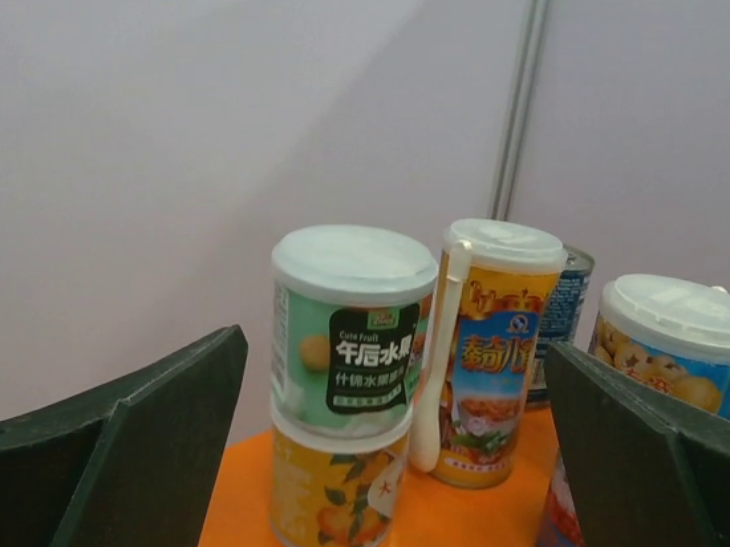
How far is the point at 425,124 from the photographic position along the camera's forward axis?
728 mm

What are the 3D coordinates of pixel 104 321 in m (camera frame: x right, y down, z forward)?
(-0.248, 0.046, 0.505)

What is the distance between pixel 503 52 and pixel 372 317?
2.398 ft

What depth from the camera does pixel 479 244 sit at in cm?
25.4

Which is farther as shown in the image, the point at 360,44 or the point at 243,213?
the point at 360,44

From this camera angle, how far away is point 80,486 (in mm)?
77

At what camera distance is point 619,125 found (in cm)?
74.0

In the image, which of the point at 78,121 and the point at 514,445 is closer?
the point at 514,445

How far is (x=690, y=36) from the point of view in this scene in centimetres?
65.7

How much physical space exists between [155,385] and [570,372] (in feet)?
0.307

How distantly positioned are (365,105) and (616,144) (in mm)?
384

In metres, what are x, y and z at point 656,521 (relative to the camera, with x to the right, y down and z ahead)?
(0.047, 0.040, 0.080)

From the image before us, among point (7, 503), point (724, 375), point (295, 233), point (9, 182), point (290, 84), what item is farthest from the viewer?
point (290, 84)

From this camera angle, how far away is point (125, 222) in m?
0.494

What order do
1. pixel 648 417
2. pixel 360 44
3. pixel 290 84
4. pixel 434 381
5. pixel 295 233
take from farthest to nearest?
pixel 360 44, pixel 290 84, pixel 434 381, pixel 295 233, pixel 648 417

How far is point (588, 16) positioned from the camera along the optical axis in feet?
2.459

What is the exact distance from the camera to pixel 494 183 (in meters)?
0.882

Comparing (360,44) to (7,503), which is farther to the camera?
(360,44)

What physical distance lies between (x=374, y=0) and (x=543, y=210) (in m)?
0.428

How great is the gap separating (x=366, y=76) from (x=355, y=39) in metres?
0.045

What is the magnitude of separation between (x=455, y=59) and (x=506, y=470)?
0.602 meters

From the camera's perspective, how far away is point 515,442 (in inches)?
11.50

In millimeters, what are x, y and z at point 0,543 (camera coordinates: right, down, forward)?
(-44, 33, 65)
